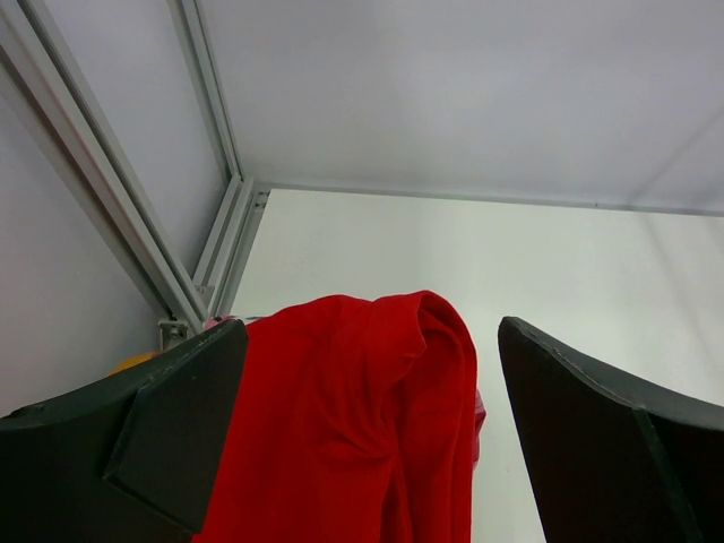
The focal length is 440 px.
**Question:** Under 20 cm from my fingertips to the trousers near x=362, y=430?
**Answer:** Yes.

